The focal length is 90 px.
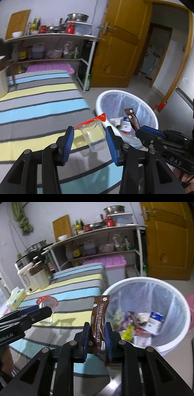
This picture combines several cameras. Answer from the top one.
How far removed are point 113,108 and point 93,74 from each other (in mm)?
940

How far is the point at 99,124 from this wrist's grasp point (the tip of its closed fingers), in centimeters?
2.7

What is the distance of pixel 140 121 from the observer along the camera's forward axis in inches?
14.11

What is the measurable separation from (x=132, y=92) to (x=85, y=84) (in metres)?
0.960

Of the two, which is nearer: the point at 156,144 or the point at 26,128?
the point at 156,144

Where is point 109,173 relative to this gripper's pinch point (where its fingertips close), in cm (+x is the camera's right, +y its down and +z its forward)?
(3.8, 9.9, 0.2)

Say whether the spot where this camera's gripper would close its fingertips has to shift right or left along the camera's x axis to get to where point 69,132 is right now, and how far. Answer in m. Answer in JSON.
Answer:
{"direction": "left", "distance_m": 0.022}

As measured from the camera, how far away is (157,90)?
2.130 meters

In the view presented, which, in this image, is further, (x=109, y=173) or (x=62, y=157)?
(x=109, y=173)

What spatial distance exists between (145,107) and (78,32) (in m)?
0.950

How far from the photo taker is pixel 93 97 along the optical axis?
120.5 cm

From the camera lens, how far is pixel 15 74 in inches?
34.41

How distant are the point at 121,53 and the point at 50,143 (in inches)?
54.10

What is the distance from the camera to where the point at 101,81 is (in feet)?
4.559

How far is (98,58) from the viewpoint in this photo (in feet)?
3.728

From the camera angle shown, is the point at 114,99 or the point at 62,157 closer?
the point at 62,157

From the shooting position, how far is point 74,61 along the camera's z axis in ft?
4.365

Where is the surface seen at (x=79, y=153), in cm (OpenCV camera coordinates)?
(-3.4, 10.8, 15.2)

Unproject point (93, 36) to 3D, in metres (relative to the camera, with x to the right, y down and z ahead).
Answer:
(-0.022, -0.635, 0.805)

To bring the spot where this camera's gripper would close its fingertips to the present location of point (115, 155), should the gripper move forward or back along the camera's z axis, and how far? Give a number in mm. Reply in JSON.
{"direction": "back", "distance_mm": 60}

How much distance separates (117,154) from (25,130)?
195mm

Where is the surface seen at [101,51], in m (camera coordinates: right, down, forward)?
(0.064, -0.599, 1.087)

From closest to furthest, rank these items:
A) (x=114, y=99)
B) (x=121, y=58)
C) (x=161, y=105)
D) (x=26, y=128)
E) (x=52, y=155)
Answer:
(x=52, y=155)
(x=26, y=128)
(x=114, y=99)
(x=161, y=105)
(x=121, y=58)

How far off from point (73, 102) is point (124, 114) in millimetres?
275

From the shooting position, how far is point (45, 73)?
0.379 meters

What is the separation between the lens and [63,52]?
3.493 ft

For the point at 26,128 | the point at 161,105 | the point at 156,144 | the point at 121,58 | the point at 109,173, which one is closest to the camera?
the point at 156,144
